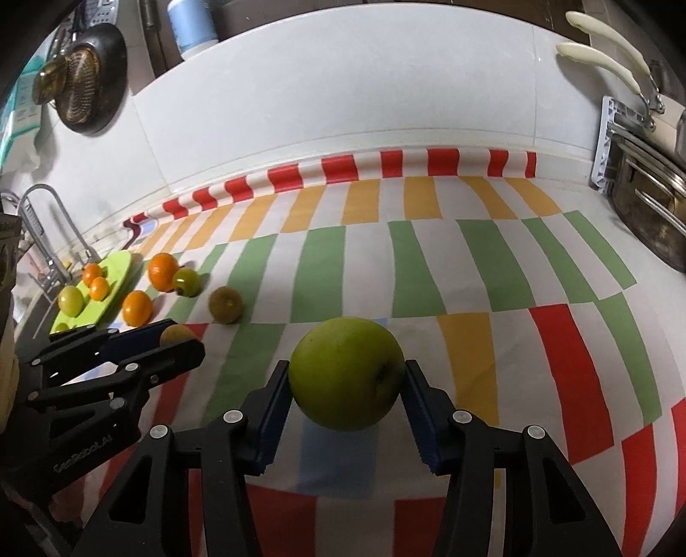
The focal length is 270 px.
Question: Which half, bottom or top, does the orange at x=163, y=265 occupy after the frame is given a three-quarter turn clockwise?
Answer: bottom

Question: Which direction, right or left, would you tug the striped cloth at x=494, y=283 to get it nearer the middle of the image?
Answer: left

